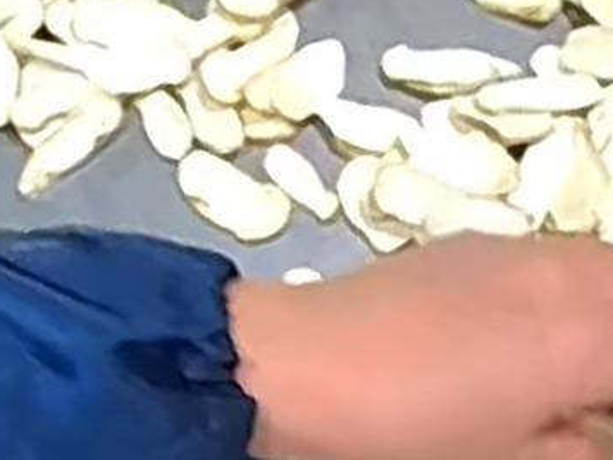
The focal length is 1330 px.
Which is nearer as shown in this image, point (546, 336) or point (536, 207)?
point (546, 336)

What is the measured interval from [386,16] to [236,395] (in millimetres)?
208

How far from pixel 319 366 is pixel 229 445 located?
0.109 ft

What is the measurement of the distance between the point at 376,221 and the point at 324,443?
122 millimetres

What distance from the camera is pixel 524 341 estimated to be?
1.186ft

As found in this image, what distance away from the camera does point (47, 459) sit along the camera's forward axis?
0.333m

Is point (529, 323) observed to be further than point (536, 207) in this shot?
No

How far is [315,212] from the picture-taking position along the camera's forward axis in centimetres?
46.7

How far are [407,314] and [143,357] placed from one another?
7.7 centimetres

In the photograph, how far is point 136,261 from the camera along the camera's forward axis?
36.4 centimetres

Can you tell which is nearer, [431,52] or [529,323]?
[529,323]

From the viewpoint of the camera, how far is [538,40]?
49.0 cm

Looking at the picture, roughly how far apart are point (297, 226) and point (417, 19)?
0.097 metres

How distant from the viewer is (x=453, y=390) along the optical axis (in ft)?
1.176

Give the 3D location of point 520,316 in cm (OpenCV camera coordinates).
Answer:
(5.9, 2.4, 36.4)

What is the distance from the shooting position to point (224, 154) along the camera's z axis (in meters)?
0.475

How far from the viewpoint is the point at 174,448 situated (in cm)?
33.9

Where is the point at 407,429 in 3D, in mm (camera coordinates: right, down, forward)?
(27, 54, 358)

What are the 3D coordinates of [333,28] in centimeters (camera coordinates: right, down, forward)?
(1.0, -7.4, 50.1)

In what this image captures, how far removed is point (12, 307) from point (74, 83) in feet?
0.550

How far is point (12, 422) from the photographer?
12.93 inches
